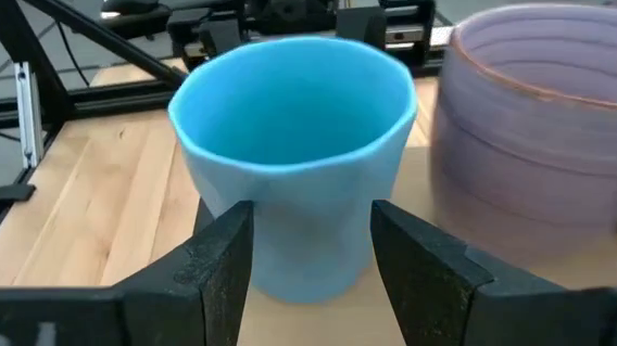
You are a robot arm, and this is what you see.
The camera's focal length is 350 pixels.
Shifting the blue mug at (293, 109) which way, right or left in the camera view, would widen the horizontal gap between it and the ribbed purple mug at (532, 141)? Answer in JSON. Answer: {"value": "left"}
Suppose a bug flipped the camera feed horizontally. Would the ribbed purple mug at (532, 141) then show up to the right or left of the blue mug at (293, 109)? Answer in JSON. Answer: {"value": "left"}
